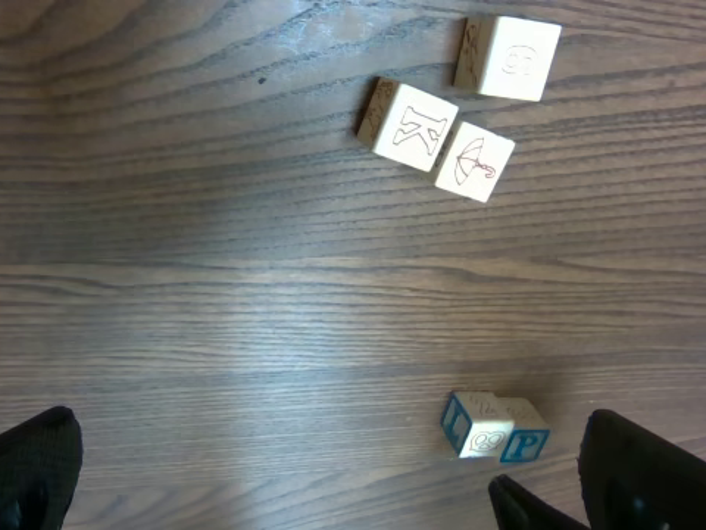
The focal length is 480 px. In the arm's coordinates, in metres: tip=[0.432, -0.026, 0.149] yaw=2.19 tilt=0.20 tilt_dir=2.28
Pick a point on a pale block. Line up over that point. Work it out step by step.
Pale block: at (405, 127)
Spot straight below the gripper: (259, 202)
Error right in the image ≈ 0.059 m
Error up in the image ≈ 0.039 m
Image right, in the arm's axes = (cos(yaw), sin(yaw)) = (cos(2.19), sin(2.19)) = (-0.580, 0.814)
Image up, in the arm's axes = (-sin(yaw), cos(yaw)) = (-0.814, -0.580)
Move = error right × image right + error up × image up = 0.059 × (-0.580, 0.814) + 0.039 × (-0.814, -0.580) = (-0.066, 0.025) m
New position = tip + move = (0.432, -0.026) + (-0.066, 0.025) = (0.366, -0.001) m
Length of the move = √((-0.066)² + 0.025²) = 0.071 m
Lined up to begin with (within 0.02 m)? 0.071 ≥ 0.02, so no
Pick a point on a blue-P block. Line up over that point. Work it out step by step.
Blue-P block: at (525, 442)
Spot straight below the gripper: (259, 202)
Error right in the image ≈ 0.160 m
Error up in the image ≈ -0.160 m
Image right, in the arm's axes = (cos(yaw), sin(yaw)) = (cos(2.19), sin(2.19)) = (-0.580, 0.814)
Image up, in the arm's axes = (-sin(yaw), cos(yaw)) = (-0.814, -0.580)
Move = error right × image right + error up × image up = 0.160 × (-0.580, 0.814) + (-0.160) × (-0.814, -0.580) = (0.037, 0.223) m
New position = tip + move = (0.432, -0.026) + (0.037, 0.223) = (0.469, 0.197) m
Length of the move = √(0.037² + 0.223²) = 0.226 m
Lined up to begin with (within 0.02 m)? 0.226 ≥ 0.02, so no
